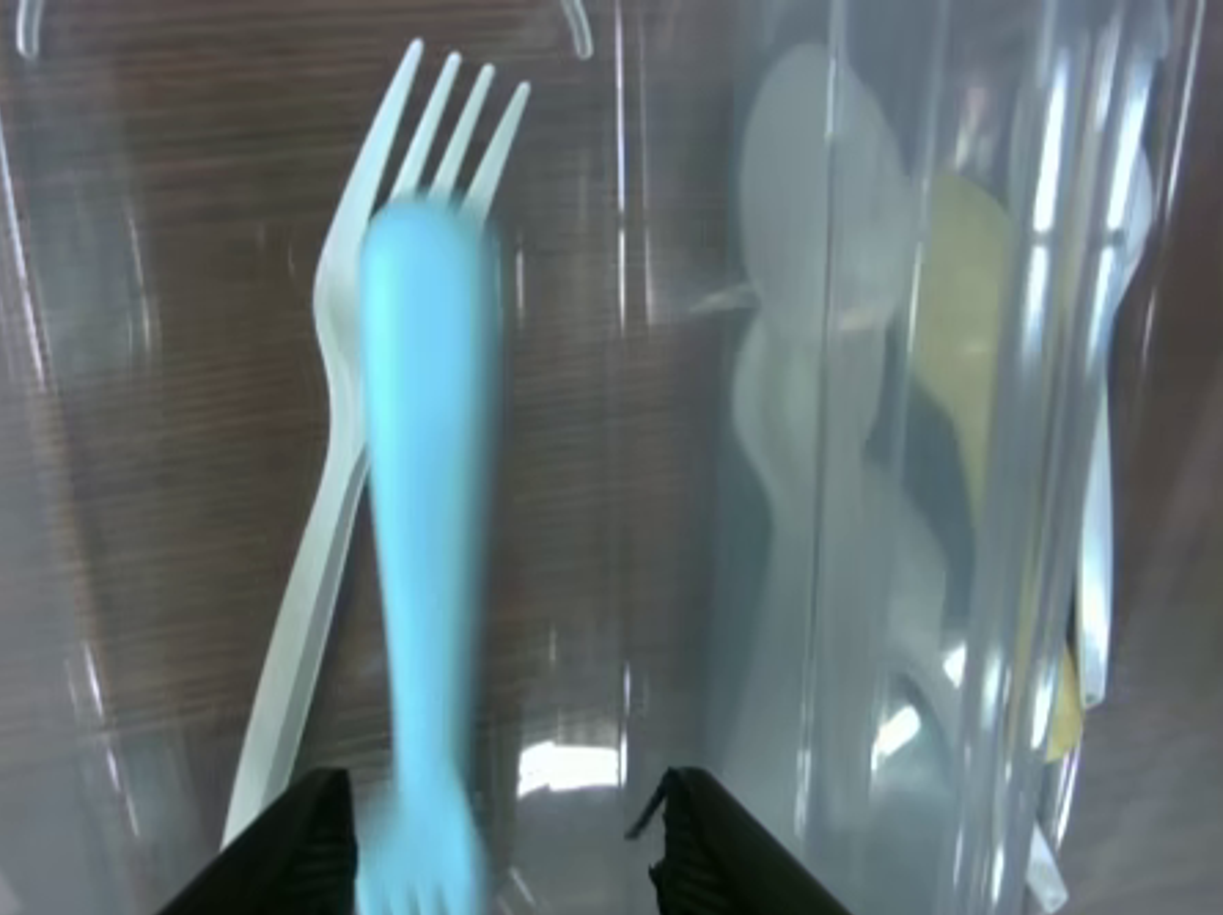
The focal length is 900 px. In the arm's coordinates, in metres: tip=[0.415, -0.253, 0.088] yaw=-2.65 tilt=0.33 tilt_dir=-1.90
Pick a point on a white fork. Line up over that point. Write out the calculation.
White fork: at (309, 600)
Where the gripper would land: (399, 555)
Offset right in the picture ≈ -0.019 m
Offset up in the picture ≈ -0.009 m
Picture right, in the arm's axes = (cos(yaw), sin(yaw)) = (cos(-2.65), sin(-2.65)) = (-0.882, -0.472)
Picture up, in the arm's axes = (-sin(yaw), cos(yaw)) = (0.472, -0.882)
Move = offset right · picture right + offset up · picture up = -0.019 · (-0.882, -0.472) + (-0.009) · (0.472, -0.882) = (0.013, 0.017) m
New position = tip + move = (0.415, -0.253) + (0.013, 0.017) = (0.428, -0.236) m
Distance to move = √(0.013² + 0.017²) = 0.021 m
Lined up already (within 0.02 m)? 0.021 ≥ 0.02, so no
